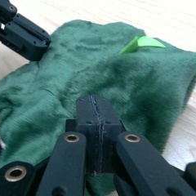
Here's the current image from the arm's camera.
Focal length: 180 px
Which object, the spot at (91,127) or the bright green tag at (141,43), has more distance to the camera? the bright green tag at (141,43)
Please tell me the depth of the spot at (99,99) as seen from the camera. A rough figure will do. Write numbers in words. four inches
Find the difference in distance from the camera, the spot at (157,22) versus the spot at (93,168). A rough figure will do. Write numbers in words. six inches
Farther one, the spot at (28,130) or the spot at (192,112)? the spot at (192,112)
